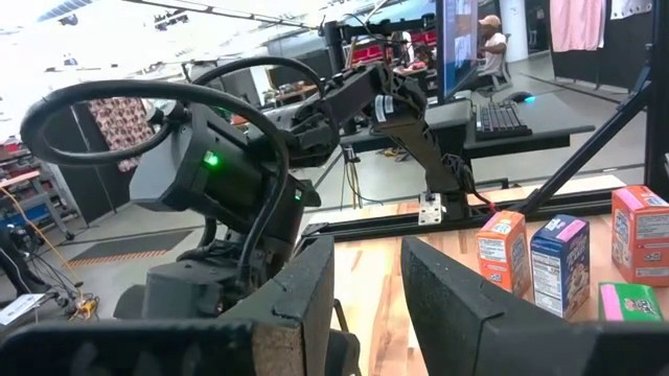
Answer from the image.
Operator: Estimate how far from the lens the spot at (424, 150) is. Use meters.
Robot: The depth is 0.59 m.
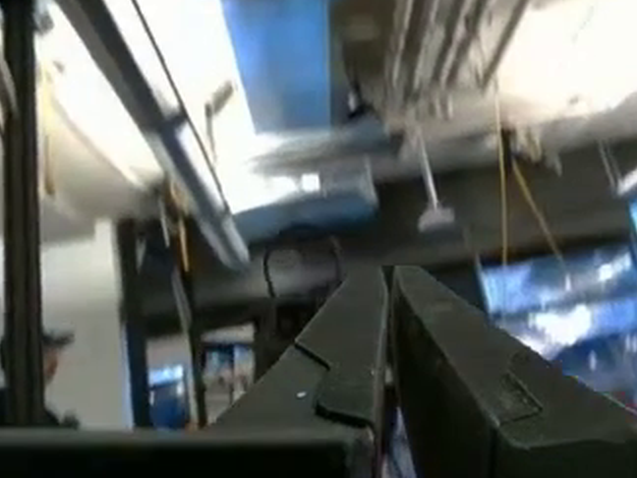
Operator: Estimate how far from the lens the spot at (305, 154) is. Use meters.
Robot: The depth is 3.93 m.
